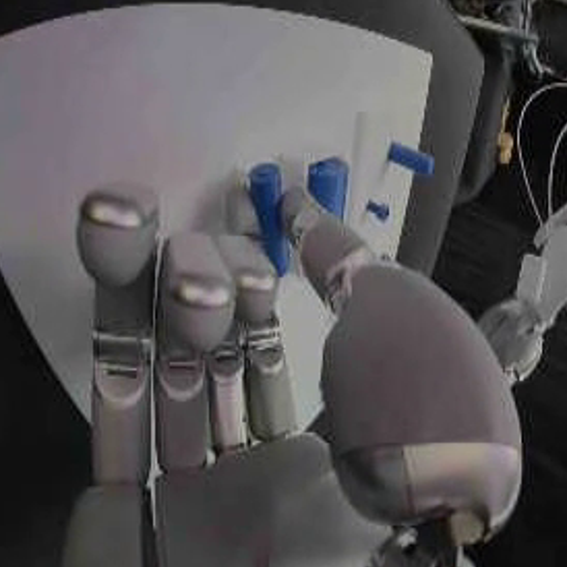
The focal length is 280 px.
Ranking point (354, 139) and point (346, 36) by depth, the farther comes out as point (354, 139).
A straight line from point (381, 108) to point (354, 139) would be 45 millimeters long.
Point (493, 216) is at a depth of 2392 millimeters.
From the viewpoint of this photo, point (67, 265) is 96 millimeters away.
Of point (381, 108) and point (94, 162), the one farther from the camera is point (381, 108).
